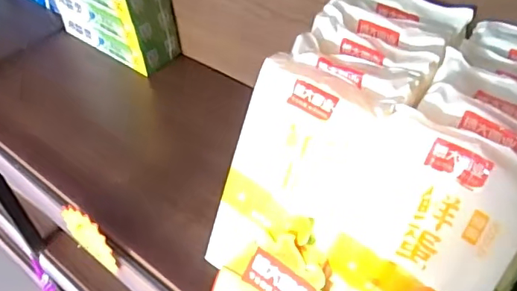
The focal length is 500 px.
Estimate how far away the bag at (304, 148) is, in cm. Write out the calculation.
Edges: (288, 54), (218, 268)
Physical span: about 21.7 cm
Apparent span = sqrt((288 - 218)^2 + (268 - 54)^2) = 225 px
Depth = focal length * physical span / apparent span = 500 * 21.7 / 225 = 48.2 cm
